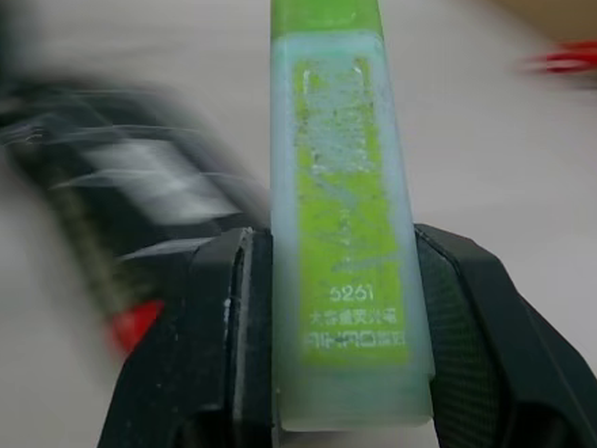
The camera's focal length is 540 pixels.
estimated depth of the spot at pixel column 372, row 422	7.7 cm
measured depth of the spot at pixel column 418, row 368	7.7 cm
sensor-to-spot at pixel column 282, row 226 distance	8.8 cm
spatial distance the spot at pixel column 293, row 406 to the spot at pixel column 291, row 190	3.5 cm
